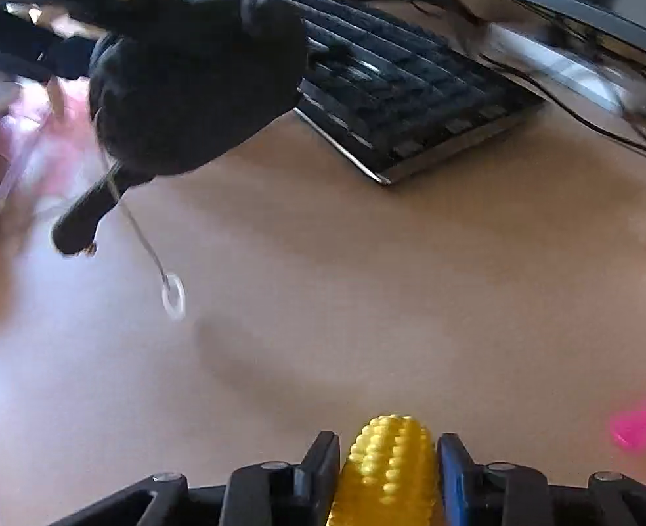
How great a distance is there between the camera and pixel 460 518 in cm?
8.3

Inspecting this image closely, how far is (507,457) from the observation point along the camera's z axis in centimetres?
15.8

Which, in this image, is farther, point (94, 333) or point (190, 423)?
point (94, 333)

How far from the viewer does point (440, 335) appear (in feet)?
0.655

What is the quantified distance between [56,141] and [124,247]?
0.585 feet

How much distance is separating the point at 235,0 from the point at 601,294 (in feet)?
0.685

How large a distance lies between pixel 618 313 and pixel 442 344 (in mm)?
94

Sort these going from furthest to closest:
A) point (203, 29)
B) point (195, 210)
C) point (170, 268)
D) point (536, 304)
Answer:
point (195, 210) → point (170, 268) → point (536, 304) → point (203, 29)

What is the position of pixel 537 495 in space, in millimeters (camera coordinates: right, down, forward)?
(37, 40, 71)

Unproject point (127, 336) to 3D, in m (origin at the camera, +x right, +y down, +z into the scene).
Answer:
(-0.091, 0.031, 0.208)

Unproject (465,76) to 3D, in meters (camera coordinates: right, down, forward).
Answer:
(0.093, -0.129, 0.302)

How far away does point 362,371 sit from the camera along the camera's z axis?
0.189m

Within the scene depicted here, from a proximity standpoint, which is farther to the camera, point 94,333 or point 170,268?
point 170,268

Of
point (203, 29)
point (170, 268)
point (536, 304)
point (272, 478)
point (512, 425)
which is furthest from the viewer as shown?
point (170, 268)

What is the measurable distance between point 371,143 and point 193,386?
0.166 metres

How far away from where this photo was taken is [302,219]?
0.258 m

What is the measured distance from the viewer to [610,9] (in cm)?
26.1

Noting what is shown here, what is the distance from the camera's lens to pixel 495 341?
19.6 cm

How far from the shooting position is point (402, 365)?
0.624 feet

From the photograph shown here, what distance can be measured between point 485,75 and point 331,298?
0.200 m

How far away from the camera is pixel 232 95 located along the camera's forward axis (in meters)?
0.154

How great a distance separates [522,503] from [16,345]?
236 mm

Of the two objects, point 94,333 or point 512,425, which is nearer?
point 512,425
